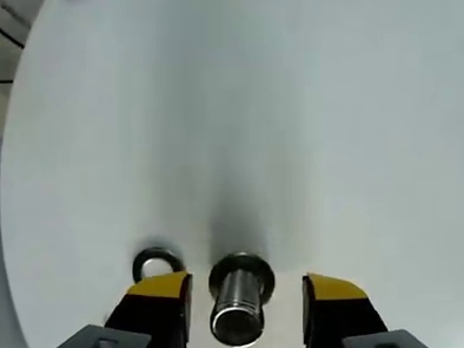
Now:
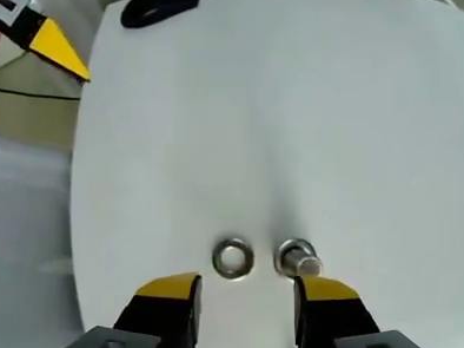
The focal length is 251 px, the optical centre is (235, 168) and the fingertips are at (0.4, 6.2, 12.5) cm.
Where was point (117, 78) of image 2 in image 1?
[51, 53]
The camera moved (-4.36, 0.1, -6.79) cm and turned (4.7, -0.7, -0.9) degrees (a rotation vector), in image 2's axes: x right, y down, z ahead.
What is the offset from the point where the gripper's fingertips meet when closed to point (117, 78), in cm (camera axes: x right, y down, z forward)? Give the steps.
Match in image 1: (51, 53)
Lens distortion: too large to triangulate
Depth ~ 25.9 cm
Right of the camera ~ -14.0 cm
Down from the camera ~ -10.7 cm
From the fingertips = (right, down, depth) - fingertips = (-14.0, -10.7, 25.9) - (0.4, 6.2, 12.5) = (-14.4, -16.9, 13.4) cm
Between the fingers? no
